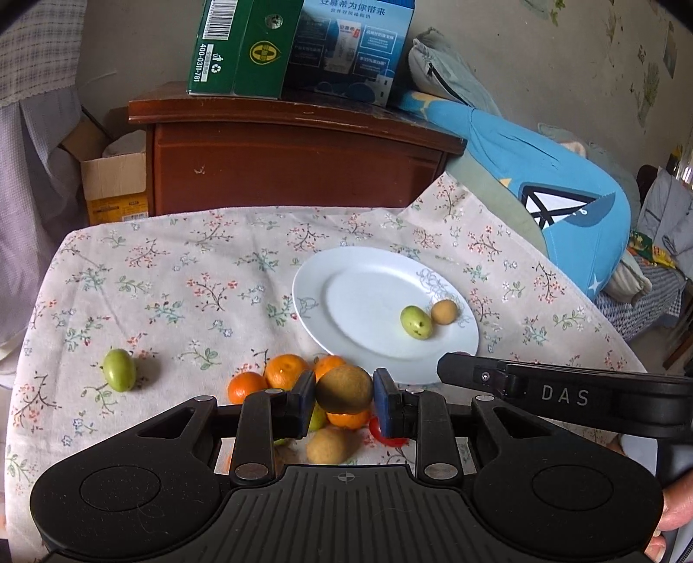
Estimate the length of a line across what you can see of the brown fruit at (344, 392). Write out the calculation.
True size ≈ 2.2 cm
Endpoints: (344, 365), (344, 413)
Size in the image = 413 - 365 = 48 px
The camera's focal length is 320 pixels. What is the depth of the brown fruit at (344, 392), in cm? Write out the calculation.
Distance from the camera = focal length * true size / size in the image = 320 * 2.2 / 48 = 14.7 cm
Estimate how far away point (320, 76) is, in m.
0.534
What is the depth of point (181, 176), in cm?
35.6
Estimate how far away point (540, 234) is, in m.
0.368
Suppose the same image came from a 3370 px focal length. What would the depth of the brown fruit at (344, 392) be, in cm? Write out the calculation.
Distance from the camera = focal length * true size / size in the image = 3370 * 2.2 / 48 = 154.5 cm
